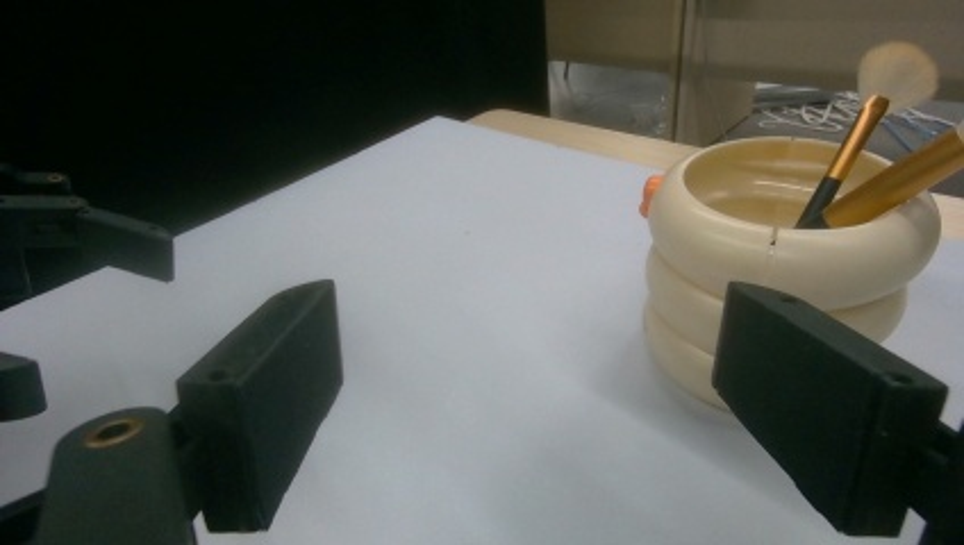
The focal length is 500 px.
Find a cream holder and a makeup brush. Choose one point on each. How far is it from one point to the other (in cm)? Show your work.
Cream holder: at (730, 198), depth: about 24.8 cm
Makeup brush: at (935, 162), depth: about 16.0 cm
Offset across the image: about 2.3 cm
Depth offset = 24.8 - 16.0 = 8.8 cm
Total distance = sqrt(offset across the image^2 + depth offset^2) = sqrt(2.3^2 + 8.8^2) = 9.1 cm
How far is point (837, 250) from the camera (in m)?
0.166
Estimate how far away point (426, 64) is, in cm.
137.9
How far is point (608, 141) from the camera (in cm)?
53.0
